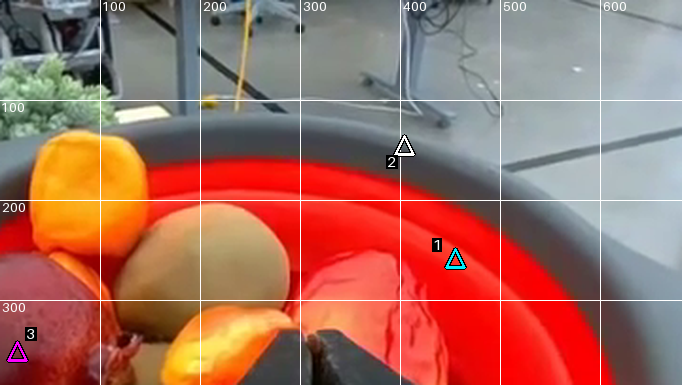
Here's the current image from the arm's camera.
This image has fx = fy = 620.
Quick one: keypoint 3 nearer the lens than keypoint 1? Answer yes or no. yes
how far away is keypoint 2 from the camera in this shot approx. 9.2 in
